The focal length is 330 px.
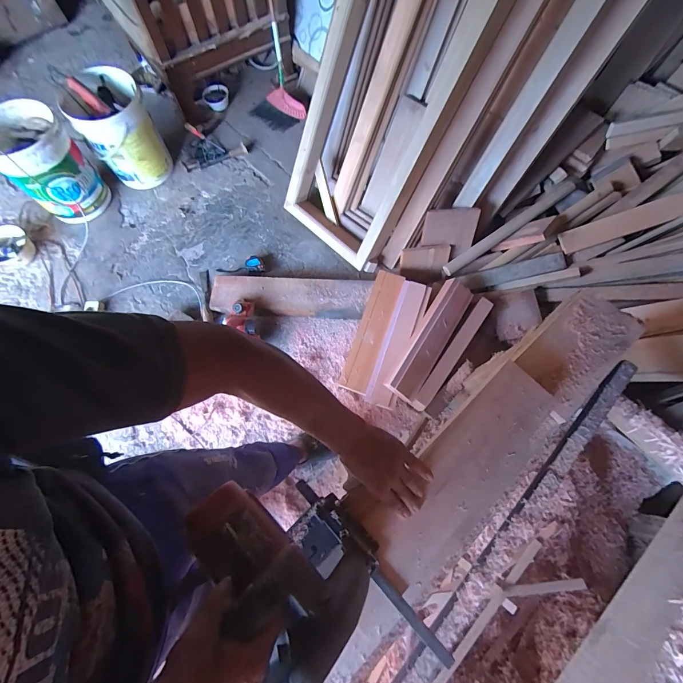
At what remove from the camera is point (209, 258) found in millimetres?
1489

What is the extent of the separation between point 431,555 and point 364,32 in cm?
156.3

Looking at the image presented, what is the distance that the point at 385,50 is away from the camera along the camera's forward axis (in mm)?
1114

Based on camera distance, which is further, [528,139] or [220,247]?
[220,247]

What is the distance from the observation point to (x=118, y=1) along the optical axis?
1.356 meters

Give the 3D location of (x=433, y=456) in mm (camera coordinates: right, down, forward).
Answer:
(155, 194, 561)

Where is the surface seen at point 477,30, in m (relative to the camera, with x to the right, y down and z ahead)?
(0.362, -0.827, 0.886)

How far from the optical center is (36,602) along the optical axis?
20.4 centimetres

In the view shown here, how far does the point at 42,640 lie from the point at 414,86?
1582mm

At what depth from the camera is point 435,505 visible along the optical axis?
53.3 cm

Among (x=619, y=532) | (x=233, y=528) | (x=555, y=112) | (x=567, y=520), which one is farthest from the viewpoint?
(x=555, y=112)

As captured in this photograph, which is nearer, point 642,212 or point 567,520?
point 567,520

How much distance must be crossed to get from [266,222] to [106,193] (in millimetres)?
718

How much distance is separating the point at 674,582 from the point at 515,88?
1419 millimetres

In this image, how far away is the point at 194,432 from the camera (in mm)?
1244

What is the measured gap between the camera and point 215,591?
335 millimetres

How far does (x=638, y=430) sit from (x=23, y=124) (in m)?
2.190

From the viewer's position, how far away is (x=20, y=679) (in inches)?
7.53

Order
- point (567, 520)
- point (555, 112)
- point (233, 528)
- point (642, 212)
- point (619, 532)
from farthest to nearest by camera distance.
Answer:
point (642, 212) > point (555, 112) > point (619, 532) > point (567, 520) > point (233, 528)

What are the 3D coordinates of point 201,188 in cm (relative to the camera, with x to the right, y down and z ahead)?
(-67.4, -73.8, 160.8)

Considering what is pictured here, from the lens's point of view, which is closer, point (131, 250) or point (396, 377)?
point (396, 377)

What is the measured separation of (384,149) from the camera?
1.380 metres

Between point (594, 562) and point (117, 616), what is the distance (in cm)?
121.9
